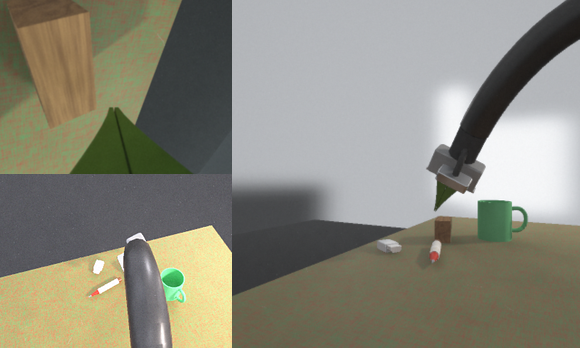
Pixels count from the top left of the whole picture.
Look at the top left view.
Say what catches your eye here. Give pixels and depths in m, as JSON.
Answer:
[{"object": "block", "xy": [57, 53], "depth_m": 0.094}]

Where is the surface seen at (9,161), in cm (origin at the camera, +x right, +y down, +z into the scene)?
(-11.0, 7.7, 19.4)

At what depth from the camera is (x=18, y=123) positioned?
17.1cm

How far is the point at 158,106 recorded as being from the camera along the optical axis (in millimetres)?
2215

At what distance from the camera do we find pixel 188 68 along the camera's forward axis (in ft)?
6.779

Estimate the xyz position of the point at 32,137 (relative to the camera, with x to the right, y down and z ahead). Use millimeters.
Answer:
(-86, 52, 191)

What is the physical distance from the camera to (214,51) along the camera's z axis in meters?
2.154

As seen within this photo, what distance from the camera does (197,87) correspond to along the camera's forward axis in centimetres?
245.1

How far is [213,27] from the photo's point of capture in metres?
1.873

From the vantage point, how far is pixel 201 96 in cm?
269.7

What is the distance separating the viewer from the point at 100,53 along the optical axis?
17.4cm

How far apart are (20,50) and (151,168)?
0.117 metres
